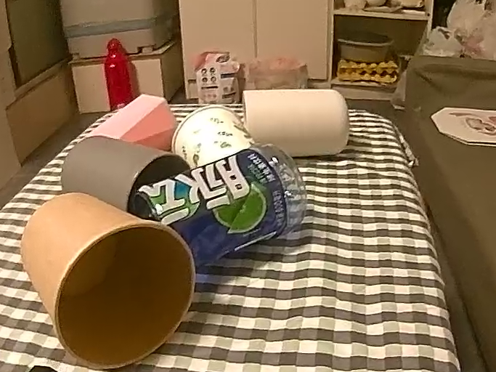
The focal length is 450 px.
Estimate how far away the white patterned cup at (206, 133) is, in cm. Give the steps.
Real size ≈ 6.6 cm
Endpoints: (172, 147), (241, 121)
Size in pixels = √((241 − 172)² + (147 − 121)²) = 74 px
Distance from the camera = focal length × real size / size in pixels = 450 × 6.6 / 74 = 40.1 cm
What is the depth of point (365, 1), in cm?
188.7
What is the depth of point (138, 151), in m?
0.32
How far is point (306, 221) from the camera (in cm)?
35.9
